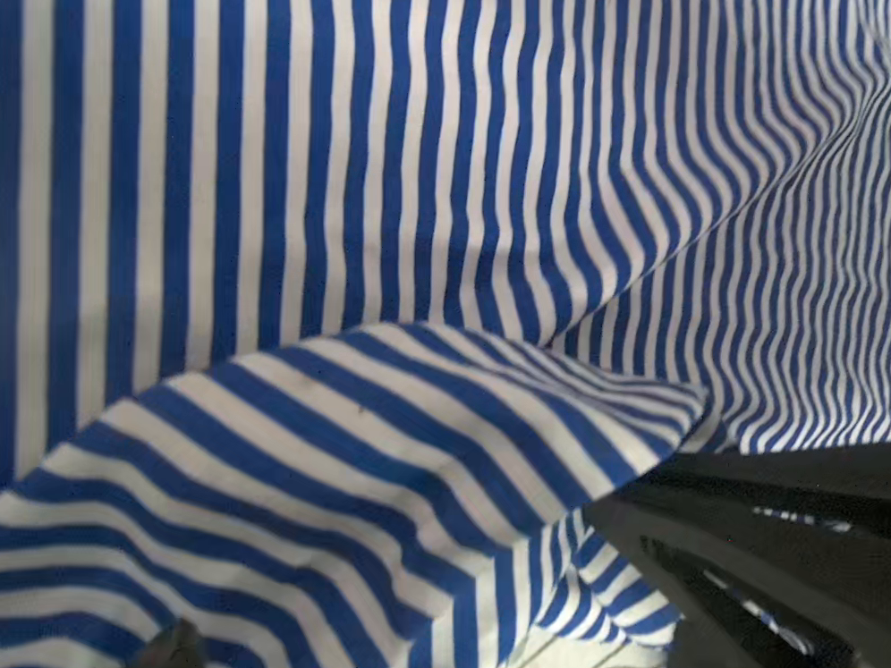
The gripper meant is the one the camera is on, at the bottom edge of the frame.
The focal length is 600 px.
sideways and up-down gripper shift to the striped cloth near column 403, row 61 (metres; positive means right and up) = -0.013, 0.073
